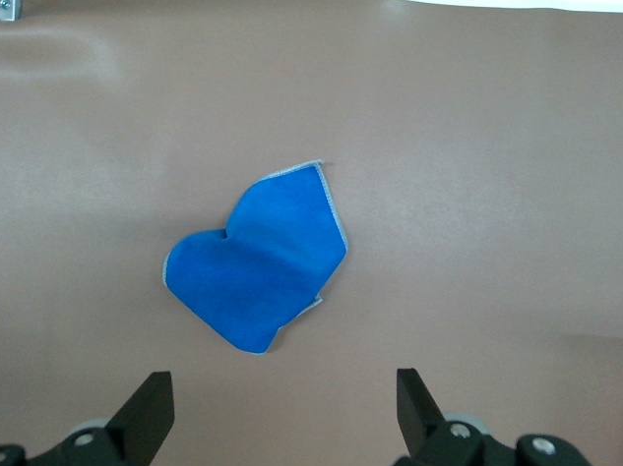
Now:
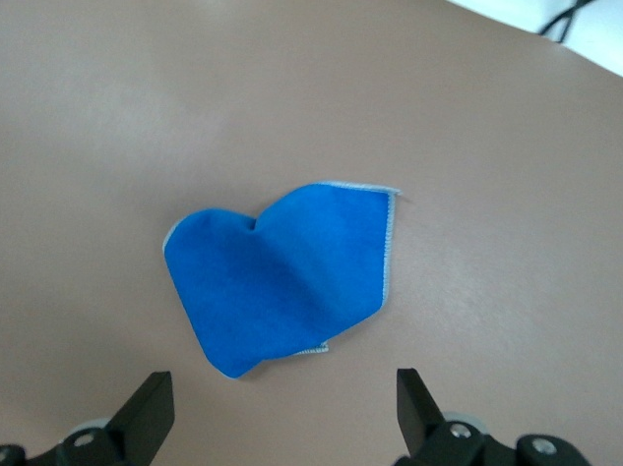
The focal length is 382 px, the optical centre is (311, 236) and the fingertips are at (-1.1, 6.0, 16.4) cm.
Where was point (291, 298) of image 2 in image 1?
[277, 274]
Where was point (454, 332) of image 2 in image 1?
[406, 245]
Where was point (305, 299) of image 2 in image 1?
[287, 270]
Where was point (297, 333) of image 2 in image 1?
[294, 298]
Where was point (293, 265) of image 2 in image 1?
[267, 250]
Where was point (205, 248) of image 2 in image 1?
[196, 268]
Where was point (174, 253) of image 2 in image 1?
[175, 282]
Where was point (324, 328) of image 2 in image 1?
[311, 285]
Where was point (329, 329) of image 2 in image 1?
[315, 284]
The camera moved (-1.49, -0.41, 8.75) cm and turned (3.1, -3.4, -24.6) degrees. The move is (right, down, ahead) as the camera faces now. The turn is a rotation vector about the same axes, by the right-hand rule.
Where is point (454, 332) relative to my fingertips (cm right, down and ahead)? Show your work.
Match in image 1: (406, 245)
Lens distortion: small
With the camera's turn undone = (406, 245) rotated by (-3.1, 3.4, 24.6) degrees = (413, 310)
Parallax in x = 413 - 454 = -41 px
Pixels from centre = 413 - 311 = 102 px
Depth = (focal length * move right - pixels from centre * move ahead) / parallax = (382 * (-1.49) - 102 * 8.75) / (-41) = (-569.18 - 892.5) / (-41) = -1461.68 / (-41) = 35.7 cm
Right of the camera = (x - centre x) * depth / focal length = (454 - 311) * 35.7 / 382 = 13.4 cm
Down from the camera = (y - centre y) * depth / focal length = (332 - 236) * 35.7 / 382 = 9.0 cm
From the fingertips = (right, down, depth) - fingertips = (13.4, 9.0, 35.7) - (-1.1, 6.0, 16.4) = (14.5, 3.0, 19.3) cm
Between the fingers? no
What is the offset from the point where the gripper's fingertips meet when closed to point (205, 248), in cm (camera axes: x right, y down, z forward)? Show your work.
Match in image 1: (196, 268)
Lens distortion: small
With the camera's turn undone = (196, 268) rotated by (-3.1, 3.4, 24.6) degrees = (212, 242)
Parallax in x = 212 - 205 = 7 px, too small to triangulate
Depth ~ 37.5 cm
Right of the camera = (x - centre x) * depth / focal length = (205 - 311) * 37.5 / 382 = -10.4 cm
Down from the camera = (y - centre y) * depth / focal length = (248 - 236) * 37.5 / 382 = 1.2 cm
From the fingertips = (right, down, depth) - fingertips = (-10.4, 1.2, 37.5) - (-1.1, 6.0, 16.4) = (-9.3, -4.8, 21.1) cm
Between the fingers? no
